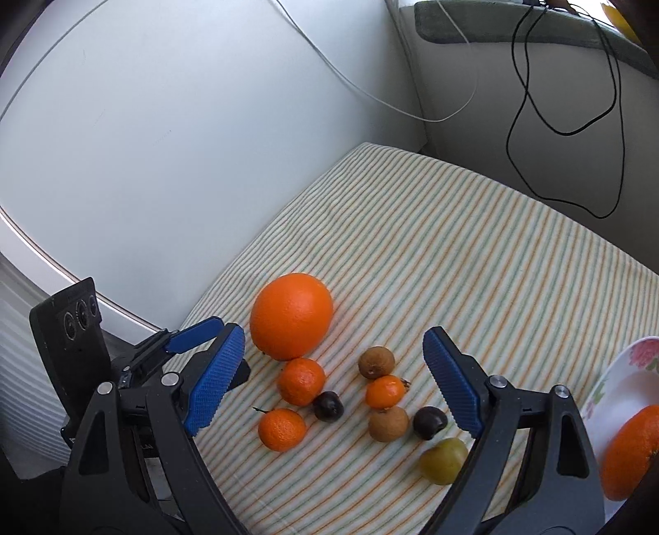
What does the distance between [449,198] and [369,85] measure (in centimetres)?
24.4

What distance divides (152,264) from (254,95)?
0.777 feet

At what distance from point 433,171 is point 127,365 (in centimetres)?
35.9

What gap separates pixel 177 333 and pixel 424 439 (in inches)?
8.23

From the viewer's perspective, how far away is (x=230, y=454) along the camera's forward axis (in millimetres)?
169

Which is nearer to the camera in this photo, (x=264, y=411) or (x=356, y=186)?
(x=264, y=411)

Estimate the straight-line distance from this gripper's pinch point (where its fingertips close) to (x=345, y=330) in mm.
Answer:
79

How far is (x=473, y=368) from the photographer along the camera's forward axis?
7.5 cm

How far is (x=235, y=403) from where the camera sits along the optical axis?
200mm

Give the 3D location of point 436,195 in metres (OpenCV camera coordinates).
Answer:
(0.110, -0.069, 0.245)

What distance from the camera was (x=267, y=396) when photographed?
194 mm

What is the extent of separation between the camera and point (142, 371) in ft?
0.49

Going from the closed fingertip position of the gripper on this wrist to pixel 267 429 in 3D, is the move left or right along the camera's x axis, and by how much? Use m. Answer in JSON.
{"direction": "left", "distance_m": 0.047}

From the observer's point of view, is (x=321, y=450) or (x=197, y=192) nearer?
(x=321, y=450)

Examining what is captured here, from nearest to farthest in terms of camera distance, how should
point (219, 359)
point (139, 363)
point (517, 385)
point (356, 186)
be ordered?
point (219, 359), point (517, 385), point (139, 363), point (356, 186)

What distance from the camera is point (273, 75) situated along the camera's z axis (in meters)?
0.24

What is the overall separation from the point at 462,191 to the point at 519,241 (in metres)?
0.08

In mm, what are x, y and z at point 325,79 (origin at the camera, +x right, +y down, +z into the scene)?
(-8, -250, 286)

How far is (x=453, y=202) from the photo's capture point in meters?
0.23

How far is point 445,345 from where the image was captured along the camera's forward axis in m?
0.09

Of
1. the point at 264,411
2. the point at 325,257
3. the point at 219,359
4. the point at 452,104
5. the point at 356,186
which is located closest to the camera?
the point at 219,359

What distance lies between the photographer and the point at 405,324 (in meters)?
0.19

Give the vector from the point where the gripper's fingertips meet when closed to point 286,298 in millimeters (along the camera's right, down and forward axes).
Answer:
(-34, -9, 54)

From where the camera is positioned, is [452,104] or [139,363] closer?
[139,363]

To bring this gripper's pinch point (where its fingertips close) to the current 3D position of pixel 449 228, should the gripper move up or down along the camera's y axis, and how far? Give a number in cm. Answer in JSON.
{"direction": "up", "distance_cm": 6.7}

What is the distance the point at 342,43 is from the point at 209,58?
0.636 feet

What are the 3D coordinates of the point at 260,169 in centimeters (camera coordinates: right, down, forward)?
(-8.9, -11.6, 29.8)
